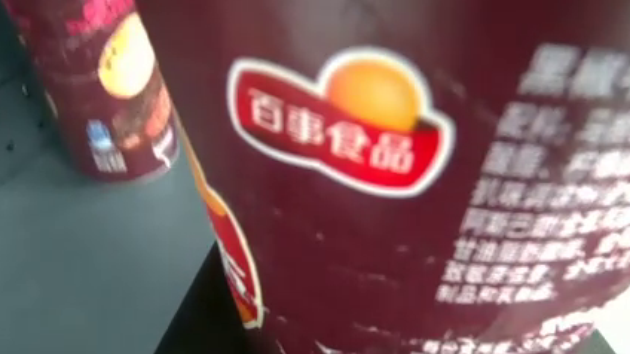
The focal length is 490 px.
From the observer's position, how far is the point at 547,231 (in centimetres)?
4.2

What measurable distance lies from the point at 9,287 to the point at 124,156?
92 mm

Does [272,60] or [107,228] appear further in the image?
[107,228]

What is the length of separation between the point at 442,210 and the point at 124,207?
290 mm

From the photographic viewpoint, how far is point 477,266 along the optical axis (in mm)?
45

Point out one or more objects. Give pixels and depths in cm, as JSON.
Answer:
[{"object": "held can", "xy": [445, 152], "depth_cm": 3.8}]

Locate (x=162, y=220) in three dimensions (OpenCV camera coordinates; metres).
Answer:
(-0.094, 0.027, 0.300)

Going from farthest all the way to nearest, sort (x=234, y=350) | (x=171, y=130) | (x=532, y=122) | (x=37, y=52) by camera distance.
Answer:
(x=171, y=130) > (x=37, y=52) > (x=234, y=350) > (x=532, y=122)

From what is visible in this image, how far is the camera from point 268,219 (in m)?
0.05

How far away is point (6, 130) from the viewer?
27.3cm

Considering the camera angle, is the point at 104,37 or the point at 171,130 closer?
the point at 104,37

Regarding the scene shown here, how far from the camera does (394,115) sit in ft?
0.12

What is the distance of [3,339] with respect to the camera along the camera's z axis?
23.8cm

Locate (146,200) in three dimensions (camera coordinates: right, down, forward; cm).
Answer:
(-10.6, 1.5, 30.7)

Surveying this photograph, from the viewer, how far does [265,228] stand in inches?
1.97

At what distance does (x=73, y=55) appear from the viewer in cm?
23.5

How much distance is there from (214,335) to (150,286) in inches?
8.32

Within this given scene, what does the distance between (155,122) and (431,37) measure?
0.27 metres
